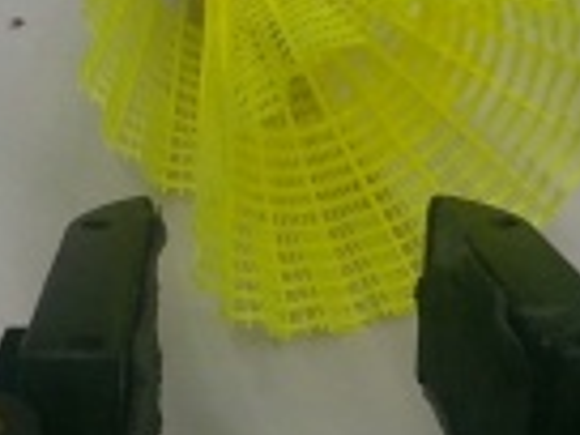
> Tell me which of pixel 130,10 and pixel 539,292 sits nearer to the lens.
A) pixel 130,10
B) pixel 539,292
B
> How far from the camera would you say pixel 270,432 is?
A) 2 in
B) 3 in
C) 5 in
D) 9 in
C
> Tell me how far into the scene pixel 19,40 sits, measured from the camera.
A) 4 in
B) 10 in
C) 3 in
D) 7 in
D
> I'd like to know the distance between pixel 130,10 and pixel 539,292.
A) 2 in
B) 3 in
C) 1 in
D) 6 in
B
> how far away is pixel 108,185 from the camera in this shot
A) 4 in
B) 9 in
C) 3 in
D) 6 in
D
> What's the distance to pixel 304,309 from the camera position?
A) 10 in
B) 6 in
B
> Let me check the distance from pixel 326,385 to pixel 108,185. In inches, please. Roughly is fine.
2 in
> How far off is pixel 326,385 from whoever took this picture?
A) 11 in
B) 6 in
B
